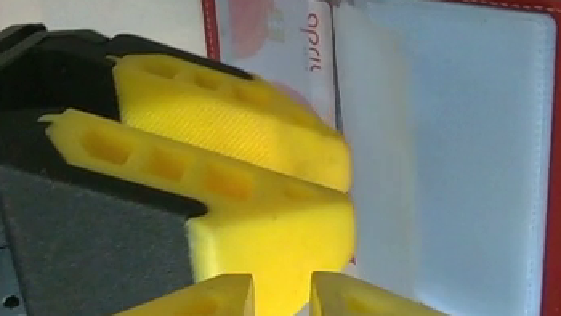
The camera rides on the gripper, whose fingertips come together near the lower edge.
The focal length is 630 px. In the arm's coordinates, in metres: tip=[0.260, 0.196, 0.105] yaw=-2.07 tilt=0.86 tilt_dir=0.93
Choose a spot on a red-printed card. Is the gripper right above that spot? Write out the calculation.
Red-printed card: at (302, 39)
Where the gripper would land: (558, 142)
Error right in the picture ≈ -0.088 m
Error up in the picture ≈ 0.004 m
Picture right, in the arm's axes = (cos(yaw), sin(yaw)) = (cos(-2.07), sin(-2.07)) = (-0.479, -0.878)
Picture up, in the arm's axes = (-sin(yaw), cos(yaw)) = (0.878, -0.479)
Move = error right × picture right + error up × picture up = -0.088 × (-0.479, -0.878) + 0.004 × (0.878, -0.479) = (0.046, 0.075) m
Target = tip + move = (0.260, 0.196) + (0.046, 0.075) = (0.306, 0.271) m
Length of the move = √(0.046² + 0.075²) = 0.088 m
Lined up (within 0.02 m)? 0.088 ≥ 0.02, so no
